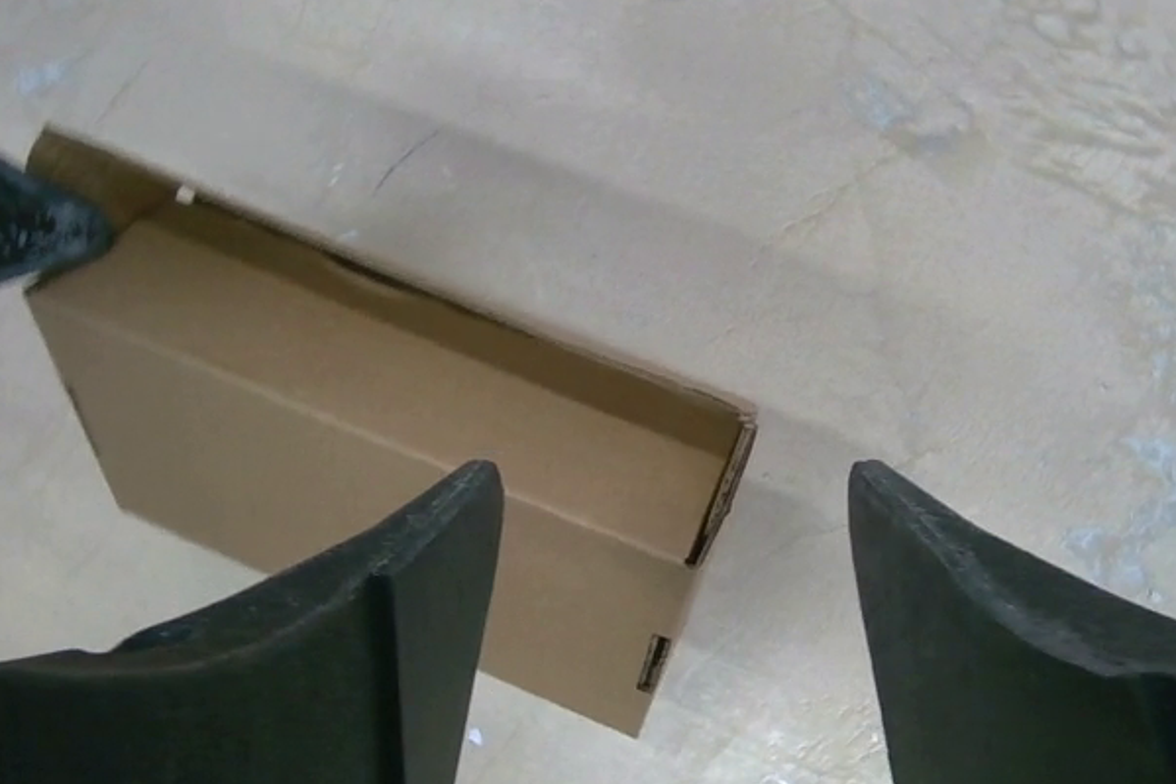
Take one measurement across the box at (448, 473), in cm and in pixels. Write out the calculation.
True span ≈ 17.7 cm
Edges: (28, 303), (697, 575)
Span in pixels = √((697 - 28)² + (575 - 303)²) = 722 px
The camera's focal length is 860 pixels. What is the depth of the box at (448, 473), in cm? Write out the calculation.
Depth = focal length · true span / span in pixels = 860 · 17.7 / 722 = 21.1 cm
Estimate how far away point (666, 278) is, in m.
0.295
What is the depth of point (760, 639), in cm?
29.3
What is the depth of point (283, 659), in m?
0.069
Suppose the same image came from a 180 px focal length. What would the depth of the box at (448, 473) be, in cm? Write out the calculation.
Depth = focal length · true span / span in pixels = 180 · 17.7 / 722 = 4.4 cm
